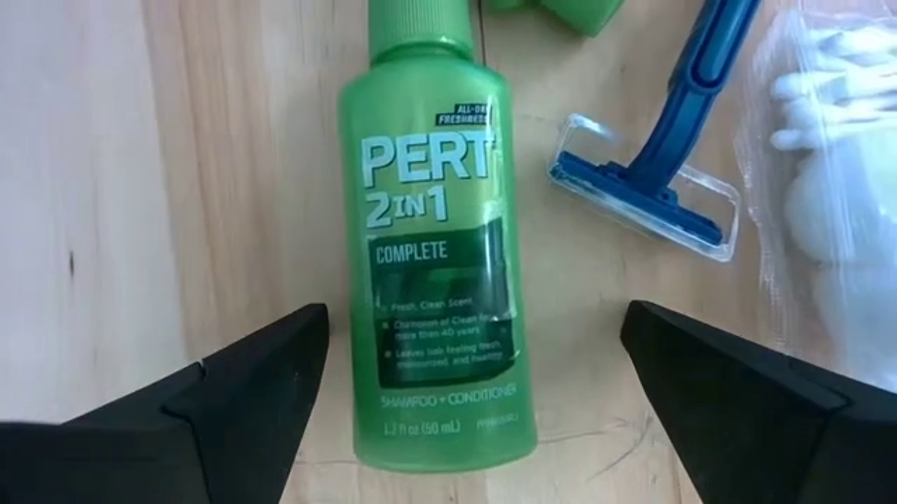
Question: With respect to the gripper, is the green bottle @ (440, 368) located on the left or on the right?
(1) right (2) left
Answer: (2) left

